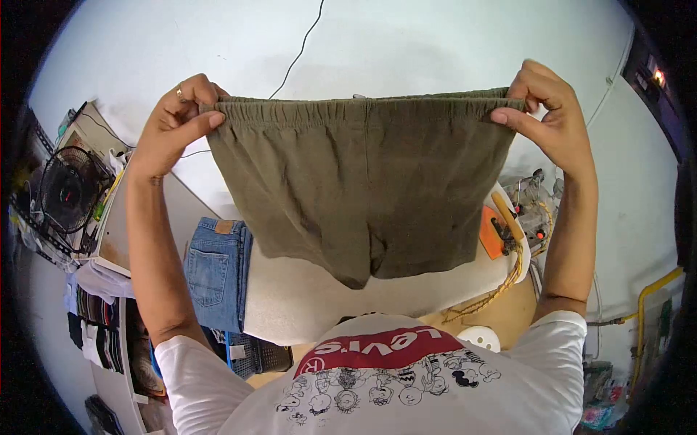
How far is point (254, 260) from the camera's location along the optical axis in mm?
619

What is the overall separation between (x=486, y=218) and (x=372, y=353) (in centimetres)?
58.9

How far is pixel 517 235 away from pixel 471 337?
593 mm

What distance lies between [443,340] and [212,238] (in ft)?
2.29

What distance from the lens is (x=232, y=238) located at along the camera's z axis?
62.3 cm

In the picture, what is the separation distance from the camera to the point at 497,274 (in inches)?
22.51

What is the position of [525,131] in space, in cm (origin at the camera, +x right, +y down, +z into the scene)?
(15.3, -7.3, 14.1)

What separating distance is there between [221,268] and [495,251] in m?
0.85

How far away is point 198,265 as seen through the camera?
0.59 m

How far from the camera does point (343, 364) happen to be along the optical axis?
8.30 inches

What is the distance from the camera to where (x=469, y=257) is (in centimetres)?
38.1

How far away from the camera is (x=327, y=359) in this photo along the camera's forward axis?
0.22 m

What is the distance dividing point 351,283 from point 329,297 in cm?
20.5

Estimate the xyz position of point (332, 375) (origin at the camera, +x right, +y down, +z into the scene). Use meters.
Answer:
(-0.020, 0.174, 0.193)

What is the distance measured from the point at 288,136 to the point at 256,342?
106.2cm

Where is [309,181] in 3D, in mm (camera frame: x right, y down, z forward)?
(-47, -38, 248)

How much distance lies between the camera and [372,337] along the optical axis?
0.27 meters

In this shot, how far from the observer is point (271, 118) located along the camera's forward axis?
0.582 ft
